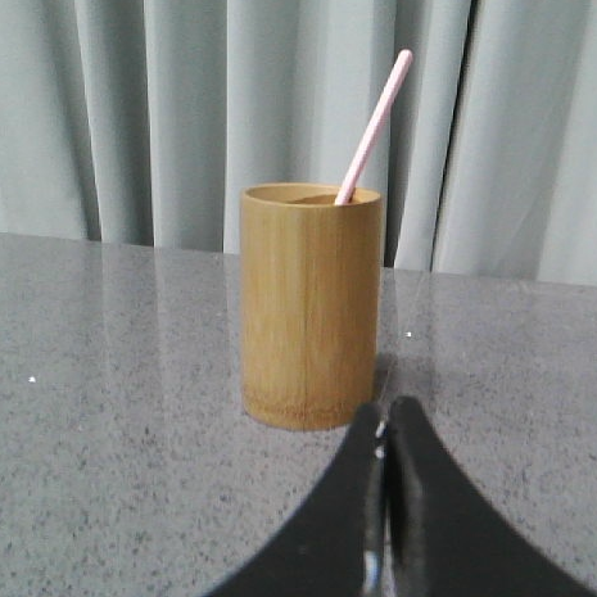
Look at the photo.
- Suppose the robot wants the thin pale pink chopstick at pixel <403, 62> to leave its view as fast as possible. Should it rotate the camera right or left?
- Left
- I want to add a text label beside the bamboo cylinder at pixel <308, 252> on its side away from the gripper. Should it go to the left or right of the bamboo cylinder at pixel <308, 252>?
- Left
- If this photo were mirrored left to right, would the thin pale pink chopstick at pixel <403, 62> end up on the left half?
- Yes
